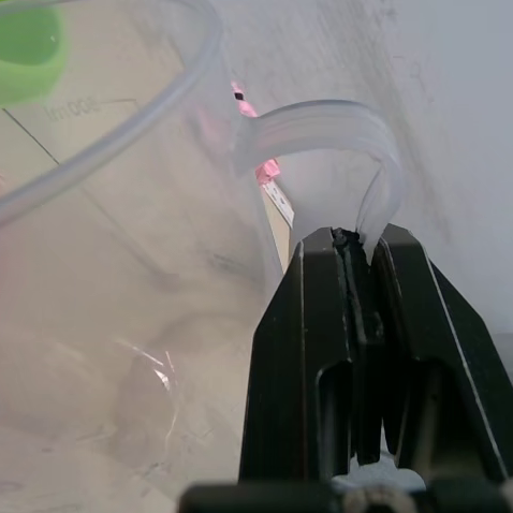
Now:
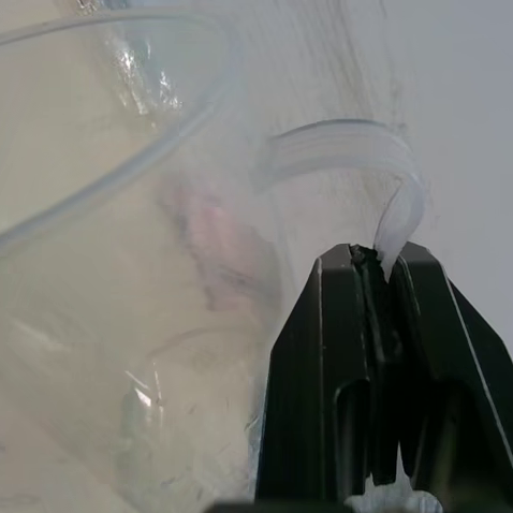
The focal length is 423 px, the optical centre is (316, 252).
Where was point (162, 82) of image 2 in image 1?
out of view
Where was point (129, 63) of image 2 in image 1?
out of view
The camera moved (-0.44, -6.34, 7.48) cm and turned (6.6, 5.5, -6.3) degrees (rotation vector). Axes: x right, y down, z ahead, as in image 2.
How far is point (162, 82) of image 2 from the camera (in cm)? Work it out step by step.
In image 1: out of view, so can't triangulate
Depth by eye ≈ 13.3 cm
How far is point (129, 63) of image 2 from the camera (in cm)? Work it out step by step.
In image 1: out of view, so can't triangulate
Depth by eye ≈ 13.2 cm
